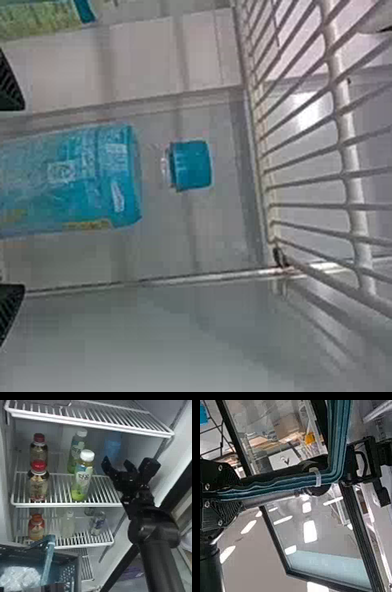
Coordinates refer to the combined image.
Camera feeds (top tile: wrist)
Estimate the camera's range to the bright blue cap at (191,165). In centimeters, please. Looking through the camera, the bright blue cap at (191,165) is about 20.3 cm away.
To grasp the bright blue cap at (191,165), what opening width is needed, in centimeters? Measured across, the bright blue cap at (191,165) comes to 2.4 cm.
